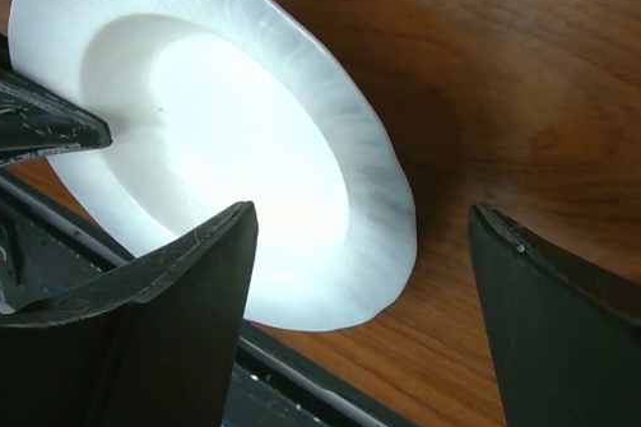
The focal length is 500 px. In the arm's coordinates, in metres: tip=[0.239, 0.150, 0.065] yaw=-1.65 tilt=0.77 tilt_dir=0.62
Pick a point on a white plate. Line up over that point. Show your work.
White plate: at (228, 106)
Spot straight below the gripper: (389, 192)
Offset right in the image ≈ -0.083 m
Offset up in the image ≈ 0.015 m
Image right, in the arm's axes = (cos(yaw), sin(yaw)) = (cos(-1.65), sin(-1.65)) = (-0.079, -0.997)
Image up, in the arm's axes = (-sin(yaw), cos(yaw)) = (0.997, -0.079)
Move = offset right × image right + offset up × image up = -0.083 × (-0.079, -0.997) + 0.015 × (0.997, -0.079) = (0.022, 0.082) m
Goal = tip + move = (0.239, 0.150) + (0.022, 0.082) = (0.261, 0.232) m
Length of the move = √(0.022² + 0.082²) = 0.085 m
Lined up to begin with (within 0.02 m)? 0.085 ≥ 0.02, so no
